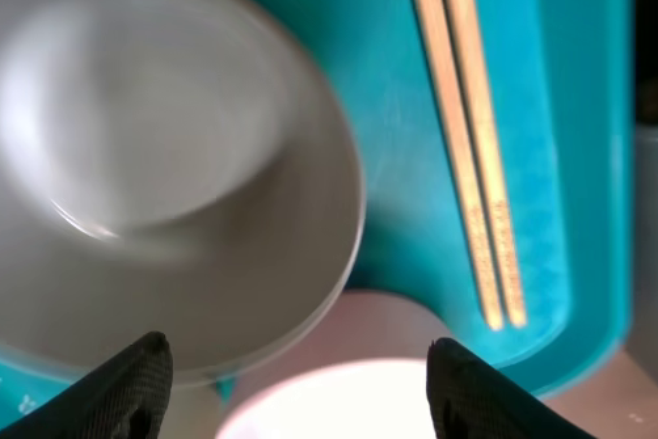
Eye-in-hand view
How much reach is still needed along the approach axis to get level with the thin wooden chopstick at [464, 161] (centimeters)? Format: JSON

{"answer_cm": 7.4}

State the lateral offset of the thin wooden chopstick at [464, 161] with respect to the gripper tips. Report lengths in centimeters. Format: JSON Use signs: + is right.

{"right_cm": 6.0}

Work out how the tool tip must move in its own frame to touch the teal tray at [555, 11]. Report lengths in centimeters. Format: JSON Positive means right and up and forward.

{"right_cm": 7.6, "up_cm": 6.9, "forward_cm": 6.8}

